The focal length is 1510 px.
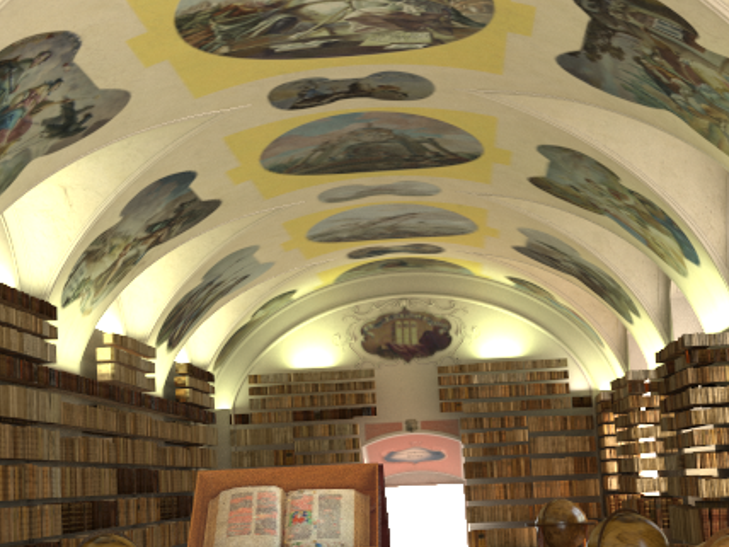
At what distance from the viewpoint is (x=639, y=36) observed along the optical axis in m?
17.1

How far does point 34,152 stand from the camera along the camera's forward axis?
19329 mm

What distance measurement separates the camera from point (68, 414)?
78.7 feet

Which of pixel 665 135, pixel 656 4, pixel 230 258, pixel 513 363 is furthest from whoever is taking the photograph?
pixel 513 363

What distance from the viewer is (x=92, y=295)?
1033 inches

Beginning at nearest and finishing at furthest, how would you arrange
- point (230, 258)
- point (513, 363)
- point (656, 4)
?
point (656, 4) < point (230, 258) < point (513, 363)

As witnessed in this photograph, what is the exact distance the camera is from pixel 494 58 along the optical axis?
65.1ft

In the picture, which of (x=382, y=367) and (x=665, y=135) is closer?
(x=665, y=135)

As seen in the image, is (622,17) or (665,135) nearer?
(622,17)

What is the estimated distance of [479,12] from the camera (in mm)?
18028

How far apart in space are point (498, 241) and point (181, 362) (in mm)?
9019

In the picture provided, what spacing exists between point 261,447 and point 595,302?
385 inches

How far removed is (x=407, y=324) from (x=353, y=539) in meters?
31.4

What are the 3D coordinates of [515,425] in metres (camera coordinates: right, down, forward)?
(3.89, 3.93, 39.87)

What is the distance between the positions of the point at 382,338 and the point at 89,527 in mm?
17233

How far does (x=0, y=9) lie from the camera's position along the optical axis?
15.2 meters

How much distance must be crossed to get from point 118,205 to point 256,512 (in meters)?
14.2

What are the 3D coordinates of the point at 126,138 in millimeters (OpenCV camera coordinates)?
(-3501, -1982, 22010)

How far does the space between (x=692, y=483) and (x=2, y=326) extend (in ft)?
34.9

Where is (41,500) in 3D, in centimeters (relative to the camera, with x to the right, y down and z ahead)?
(-521, 365, 2418)

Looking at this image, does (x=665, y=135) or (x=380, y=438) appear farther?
(x=380, y=438)

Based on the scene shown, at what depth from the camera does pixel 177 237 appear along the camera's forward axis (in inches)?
1096

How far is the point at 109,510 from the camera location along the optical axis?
26.5 m
